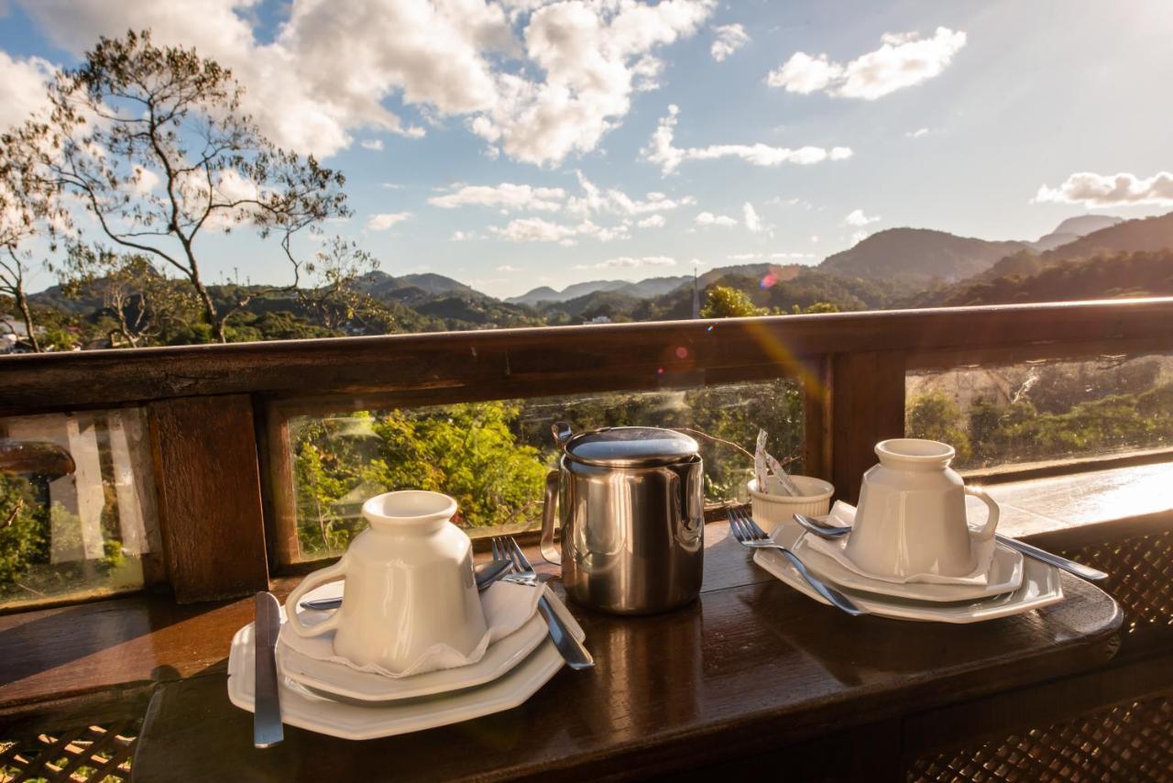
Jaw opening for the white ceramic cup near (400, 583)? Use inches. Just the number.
3.2
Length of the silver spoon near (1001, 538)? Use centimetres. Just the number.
21.6
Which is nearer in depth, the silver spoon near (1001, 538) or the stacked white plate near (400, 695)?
stacked white plate
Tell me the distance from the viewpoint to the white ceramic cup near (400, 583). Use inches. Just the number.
16.0
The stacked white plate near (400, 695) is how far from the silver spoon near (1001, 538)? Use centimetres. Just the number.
43.2
